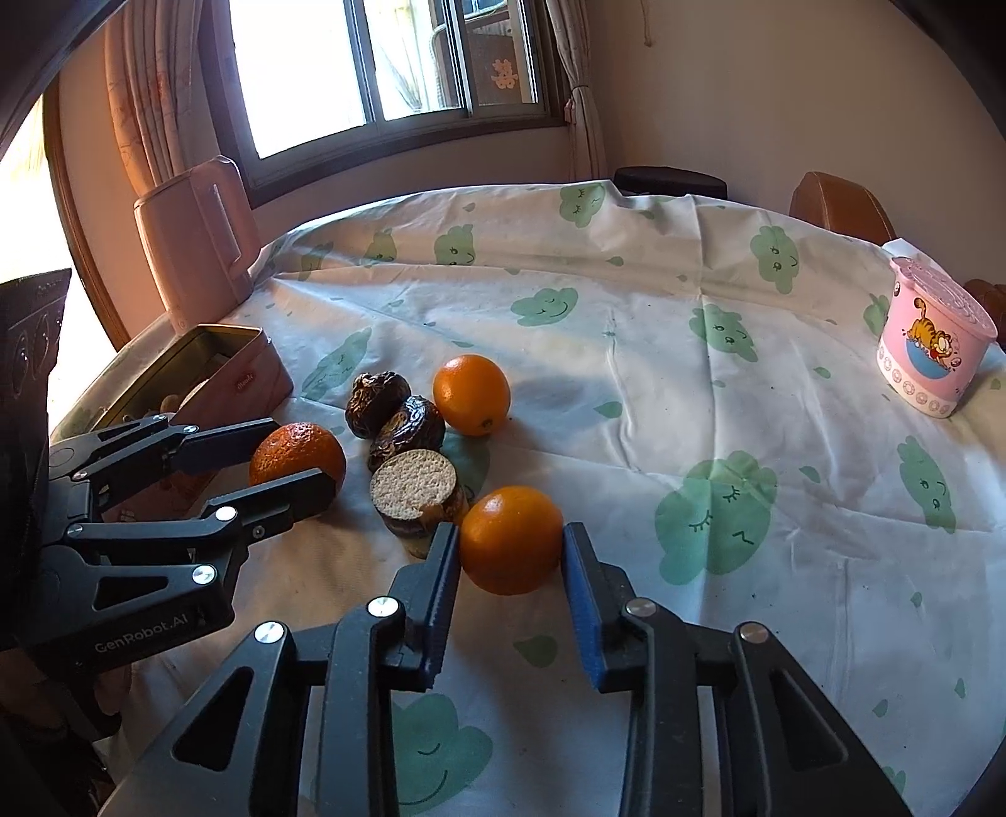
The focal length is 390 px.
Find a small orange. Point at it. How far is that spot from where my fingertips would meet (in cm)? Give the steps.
Where the fingertips would meet: pixel (510, 539), depth ≈ 12.9 cm
Small orange: pixel (511, 531), depth ≈ 10.9 cm
Ahead = object depth - fingertip depth = 10.9 - 12.9 = -2.0 cm
Right of the fingertips ≈ 0.0 cm
Down from the fingertips ≈ -0.8 cm
Total distance = sqrt(ahead^2 + right^2 + down^2) = sqrt((-2.0)^2 + 0.0^2 + (-0.8)^2) = 2.2 cm
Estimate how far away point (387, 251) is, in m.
0.36
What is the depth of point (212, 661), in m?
0.11
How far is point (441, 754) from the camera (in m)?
0.09
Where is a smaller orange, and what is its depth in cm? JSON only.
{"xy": [298, 446], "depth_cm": 14.0}
